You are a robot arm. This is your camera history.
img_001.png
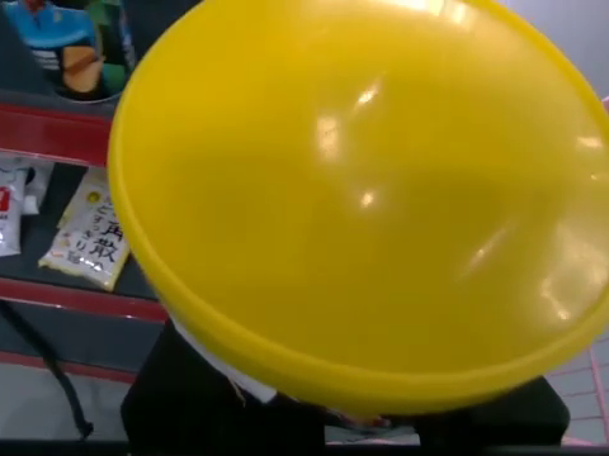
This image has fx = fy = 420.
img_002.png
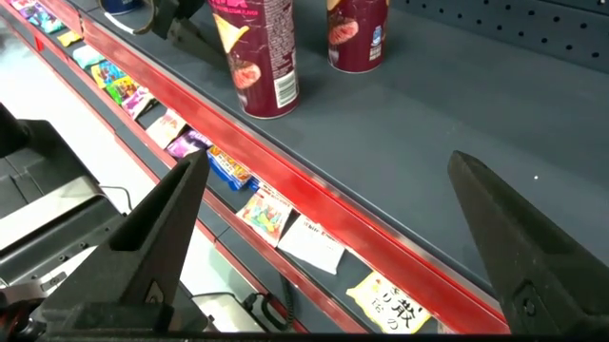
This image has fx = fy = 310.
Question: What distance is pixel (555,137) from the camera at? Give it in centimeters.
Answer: The camera sees pixel (555,137) at a depth of 28 centimetres.

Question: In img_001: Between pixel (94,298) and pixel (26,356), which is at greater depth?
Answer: Of pixel (94,298) and pixel (26,356), the more remote from the camera is pixel (26,356).

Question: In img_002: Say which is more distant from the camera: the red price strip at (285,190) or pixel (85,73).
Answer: Between the red price strip at (285,190) and pixel (85,73), the greater distance from the camera belongs to pixel (85,73).

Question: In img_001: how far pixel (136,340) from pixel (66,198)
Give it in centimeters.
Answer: Measured in 3D, the distance from pixel (136,340) to pixel (66,198) is 43 centimetres.

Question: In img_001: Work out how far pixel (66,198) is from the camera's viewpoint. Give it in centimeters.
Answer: From the look of it, pixel (66,198) is 73 centimetres from the camera.

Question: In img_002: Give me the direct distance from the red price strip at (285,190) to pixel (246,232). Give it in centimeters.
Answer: Between the red price strip at (285,190) and pixel (246,232), the distance is 45 centimetres.

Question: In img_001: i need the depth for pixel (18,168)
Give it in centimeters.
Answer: In camera coordinates, pixel (18,168) has a depth of 69 centimetres.

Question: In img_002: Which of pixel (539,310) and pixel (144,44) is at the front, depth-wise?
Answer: Comparing pixel (539,310) with pixel (144,44), the nearer to the camera is pixel (539,310).

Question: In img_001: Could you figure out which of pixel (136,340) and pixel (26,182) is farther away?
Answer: In terms of distance to the camera, between pixel (136,340) and pixel (26,182) the larger belongs to pixel (136,340).

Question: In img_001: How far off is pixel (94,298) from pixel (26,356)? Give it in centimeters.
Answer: The actual distance between pixel (26,356) and pixel (94,298) is close to 47 centimetres.

